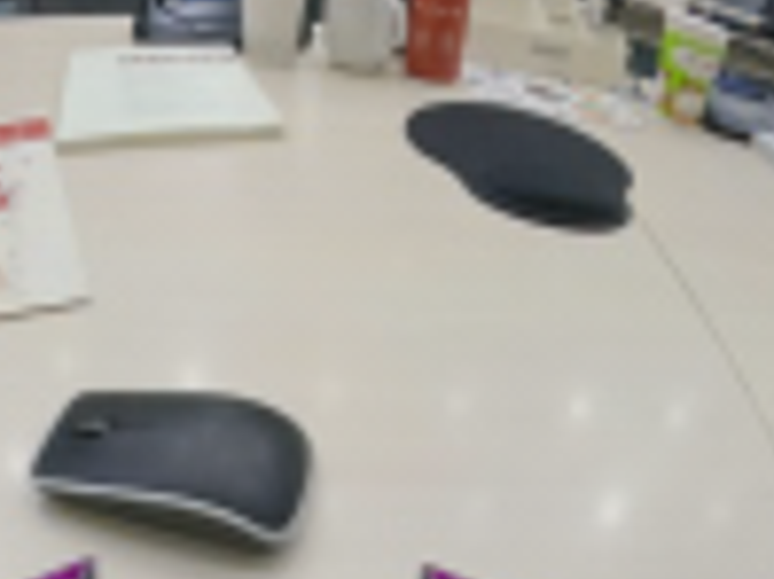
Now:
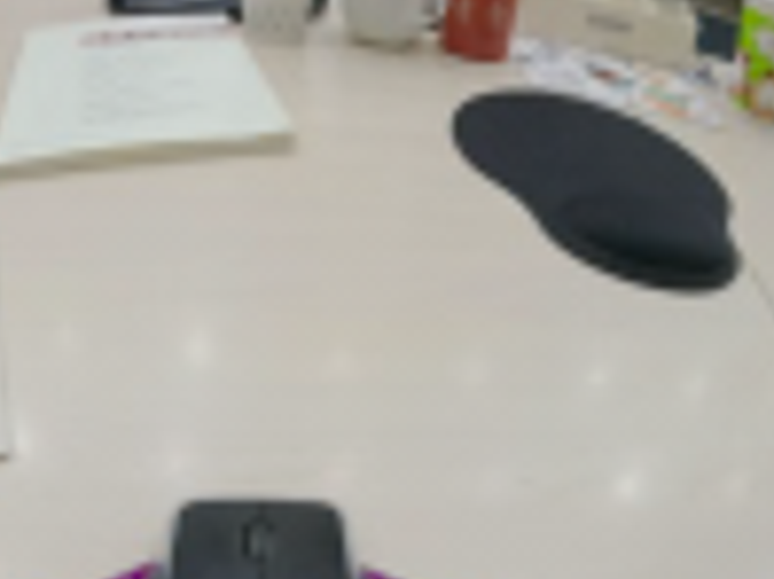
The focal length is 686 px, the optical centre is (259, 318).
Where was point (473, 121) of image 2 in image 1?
[423, 121]
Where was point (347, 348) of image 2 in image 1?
[319, 249]
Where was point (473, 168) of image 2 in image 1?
[418, 152]
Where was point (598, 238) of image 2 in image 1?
[510, 194]
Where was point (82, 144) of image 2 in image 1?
[127, 129]
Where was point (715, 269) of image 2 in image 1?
[606, 220]
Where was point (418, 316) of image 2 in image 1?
[369, 235]
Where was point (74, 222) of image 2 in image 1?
[125, 178]
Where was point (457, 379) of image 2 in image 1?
[394, 268]
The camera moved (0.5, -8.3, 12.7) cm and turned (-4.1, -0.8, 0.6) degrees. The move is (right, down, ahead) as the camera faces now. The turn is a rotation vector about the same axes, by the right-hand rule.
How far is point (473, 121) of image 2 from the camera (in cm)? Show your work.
In image 1: (423, 121)
Lens distortion: too large to triangulate
Estimated depth ≈ 44.5 cm
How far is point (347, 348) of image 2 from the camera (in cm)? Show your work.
In image 1: (319, 249)
Lens distortion: small
Corrected for the turn = (319, 249) rotated by (4.1, 0.8, -0.6) degrees = (328, 198)
Disparity in y = 198 − 348 = -150 px
Pixels from centre = 198 − 318 = -120 px
Depth = (focal length × move down − pixels from centre × move ahead) / disparity = (686 × (-8.3) − (-120) × 12.7) / (-150) = (-5693.8 − (-1524)) / (-150) = -4169.8 / (-150) = 27.8 cm
